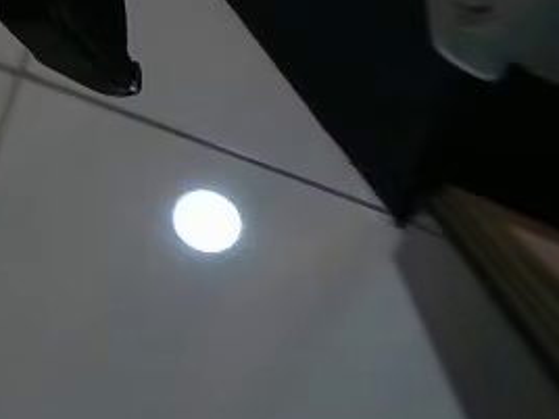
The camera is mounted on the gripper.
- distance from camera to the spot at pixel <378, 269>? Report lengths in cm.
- Roughly 54.3 cm.
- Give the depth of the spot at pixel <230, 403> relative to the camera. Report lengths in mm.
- About 551 mm.
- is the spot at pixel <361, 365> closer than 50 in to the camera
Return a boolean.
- True
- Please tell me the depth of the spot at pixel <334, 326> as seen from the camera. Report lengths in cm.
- 54.6 cm or so.
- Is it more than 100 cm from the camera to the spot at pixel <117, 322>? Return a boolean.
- False
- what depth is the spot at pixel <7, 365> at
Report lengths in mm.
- That's 534 mm.
